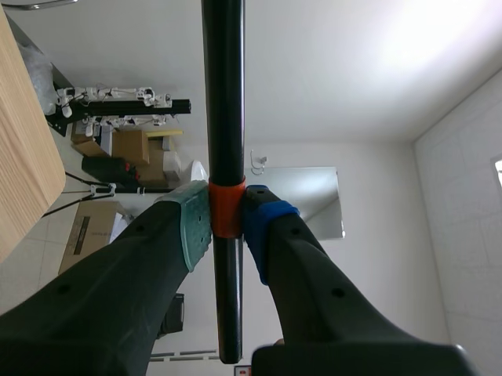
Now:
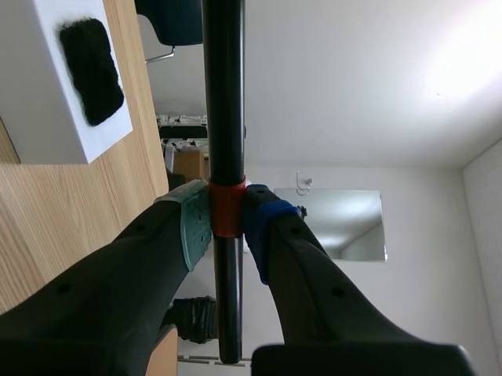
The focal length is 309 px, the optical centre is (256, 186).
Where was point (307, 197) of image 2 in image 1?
[262, 177]
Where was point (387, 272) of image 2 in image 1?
[346, 248]
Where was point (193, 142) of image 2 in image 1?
[131, 120]
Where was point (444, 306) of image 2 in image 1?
[399, 277]
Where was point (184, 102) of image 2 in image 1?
[116, 72]
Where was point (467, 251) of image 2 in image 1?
[419, 223]
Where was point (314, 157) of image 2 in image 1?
[268, 134]
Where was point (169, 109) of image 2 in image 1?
[96, 80]
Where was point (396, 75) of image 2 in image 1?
[351, 41]
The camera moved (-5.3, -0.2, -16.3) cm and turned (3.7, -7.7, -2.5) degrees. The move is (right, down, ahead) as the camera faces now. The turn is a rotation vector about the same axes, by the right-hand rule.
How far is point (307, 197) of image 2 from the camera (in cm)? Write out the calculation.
In image 1: (262, 177)
Lens distortion: small
Corrected for the turn = (262, 177) rotated by (-3.7, 7.7, 2.5) degrees = (304, 198)
Disparity in x = 304 - 307 = -3 px, too small to triangulate
Depth by eye ≈ 274.1 cm
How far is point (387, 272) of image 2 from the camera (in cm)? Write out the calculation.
In image 1: (346, 248)
Lens distortion: small
Corrected for the turn = (346, 248) rotated by (-3.7, 7.7, 2.5) degrees = (392, 278)
Disparity in y = 278 - 272 = 6 px, too small to triangulate
Depth by eye ≈ 252.0 cm
